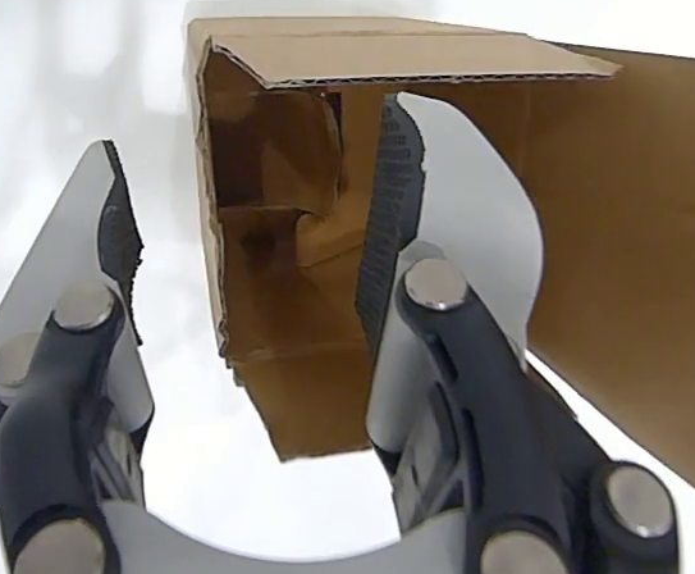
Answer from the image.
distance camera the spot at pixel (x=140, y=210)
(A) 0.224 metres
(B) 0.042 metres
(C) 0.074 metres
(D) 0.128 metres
(A)
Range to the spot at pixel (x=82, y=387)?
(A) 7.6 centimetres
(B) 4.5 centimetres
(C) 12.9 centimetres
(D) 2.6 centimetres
(A)
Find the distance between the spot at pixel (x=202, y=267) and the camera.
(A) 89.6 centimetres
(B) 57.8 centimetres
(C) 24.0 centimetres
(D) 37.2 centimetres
(C)
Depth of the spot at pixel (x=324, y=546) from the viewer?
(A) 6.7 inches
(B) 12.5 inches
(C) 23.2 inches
(B)
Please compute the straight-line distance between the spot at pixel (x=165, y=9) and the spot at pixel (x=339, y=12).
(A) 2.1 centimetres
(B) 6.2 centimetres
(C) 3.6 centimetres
(B)
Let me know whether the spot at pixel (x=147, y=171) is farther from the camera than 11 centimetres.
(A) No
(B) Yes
(B)
